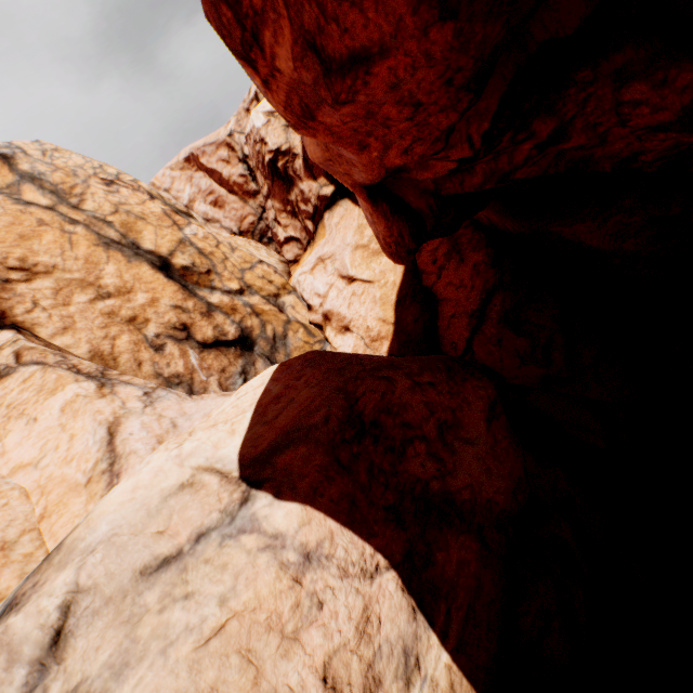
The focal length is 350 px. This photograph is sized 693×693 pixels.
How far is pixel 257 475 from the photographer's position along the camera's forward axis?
8.92 feet

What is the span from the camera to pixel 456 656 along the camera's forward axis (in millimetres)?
2941

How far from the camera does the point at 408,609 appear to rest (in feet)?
9.34

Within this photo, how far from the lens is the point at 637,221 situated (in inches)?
444

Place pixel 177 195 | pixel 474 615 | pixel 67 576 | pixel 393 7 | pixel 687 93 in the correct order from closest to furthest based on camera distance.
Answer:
pixel 67 576 → pixel 393 7 → pixel 474 615 → pixel 687 93 → pixel 177 195

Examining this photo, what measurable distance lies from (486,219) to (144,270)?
1555 cm

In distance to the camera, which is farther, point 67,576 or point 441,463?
point 441,463

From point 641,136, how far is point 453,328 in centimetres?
1320

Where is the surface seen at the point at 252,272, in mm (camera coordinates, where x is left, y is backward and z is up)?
(5465, -20219, 4328)

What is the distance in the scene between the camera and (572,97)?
4480 millimetres

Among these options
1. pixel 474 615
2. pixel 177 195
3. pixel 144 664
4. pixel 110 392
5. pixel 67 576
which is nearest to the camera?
pixel 144 664

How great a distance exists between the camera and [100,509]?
102 inches

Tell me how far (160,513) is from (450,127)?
19.3ft

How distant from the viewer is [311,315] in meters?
20.6

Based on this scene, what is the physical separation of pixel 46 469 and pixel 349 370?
8433 millimetres

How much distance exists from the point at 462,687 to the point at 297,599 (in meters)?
1.84

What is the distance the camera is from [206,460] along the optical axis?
2990 millimetres

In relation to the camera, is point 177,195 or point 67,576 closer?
point 67,576

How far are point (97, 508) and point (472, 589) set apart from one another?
328 centimetres

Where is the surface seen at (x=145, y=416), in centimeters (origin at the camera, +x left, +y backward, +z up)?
(522, -900, -181)

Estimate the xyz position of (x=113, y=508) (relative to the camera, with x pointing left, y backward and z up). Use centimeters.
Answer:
(175, -260, -121)

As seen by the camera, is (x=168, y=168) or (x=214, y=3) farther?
(x=168, y=168)

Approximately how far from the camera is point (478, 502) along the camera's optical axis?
12.1 ft
